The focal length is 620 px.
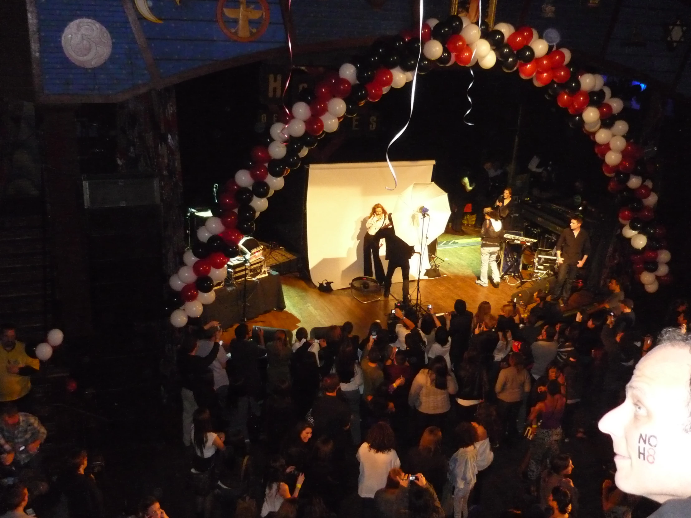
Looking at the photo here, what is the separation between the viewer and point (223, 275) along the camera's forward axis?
268 inches

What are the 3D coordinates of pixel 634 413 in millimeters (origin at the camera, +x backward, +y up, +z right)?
(-1646, -409, 762)

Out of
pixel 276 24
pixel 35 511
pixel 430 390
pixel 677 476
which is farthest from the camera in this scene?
pixel 276 24

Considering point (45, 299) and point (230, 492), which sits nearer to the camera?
point (230, 492)

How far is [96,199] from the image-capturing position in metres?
5.91

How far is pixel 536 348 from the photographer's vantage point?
5969 mm

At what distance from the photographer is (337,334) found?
6039 mm

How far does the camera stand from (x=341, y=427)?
4.93 meters

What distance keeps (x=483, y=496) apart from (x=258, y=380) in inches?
90.8

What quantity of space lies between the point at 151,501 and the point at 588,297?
667 cm

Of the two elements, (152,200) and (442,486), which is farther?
(152,200)

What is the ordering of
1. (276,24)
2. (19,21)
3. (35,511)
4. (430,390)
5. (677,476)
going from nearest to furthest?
(677,476), (35,511), (430,390), (276,24), (19,21)

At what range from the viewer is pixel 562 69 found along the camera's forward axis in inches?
281

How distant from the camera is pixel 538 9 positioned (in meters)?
7.18

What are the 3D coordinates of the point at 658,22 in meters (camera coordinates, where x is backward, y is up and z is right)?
(-7.79, 2.96, 3.92)

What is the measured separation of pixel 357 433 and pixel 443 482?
1.45 metres

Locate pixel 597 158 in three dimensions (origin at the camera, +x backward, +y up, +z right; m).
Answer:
(-10.60, 1.72, 4.29)

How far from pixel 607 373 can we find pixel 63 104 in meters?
6.19

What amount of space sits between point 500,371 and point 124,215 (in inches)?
152

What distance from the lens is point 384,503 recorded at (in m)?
4.04

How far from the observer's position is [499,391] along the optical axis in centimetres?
564

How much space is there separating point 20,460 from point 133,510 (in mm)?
1042

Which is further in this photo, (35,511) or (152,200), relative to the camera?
(152,200)
